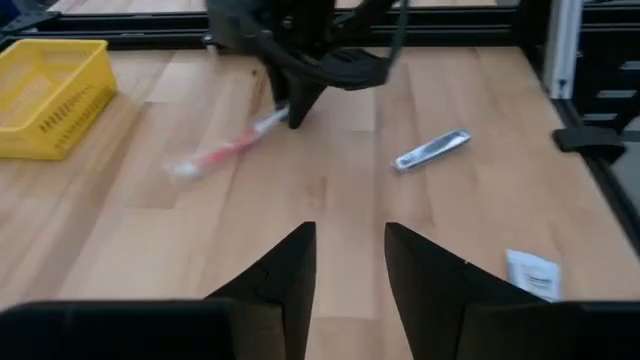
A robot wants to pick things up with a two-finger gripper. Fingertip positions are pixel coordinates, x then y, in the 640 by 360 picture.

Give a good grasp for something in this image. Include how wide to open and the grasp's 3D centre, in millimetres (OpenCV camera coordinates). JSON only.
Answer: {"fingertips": [[420, 141], [442, 166]], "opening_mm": 37, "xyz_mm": [105, -28, 314]}

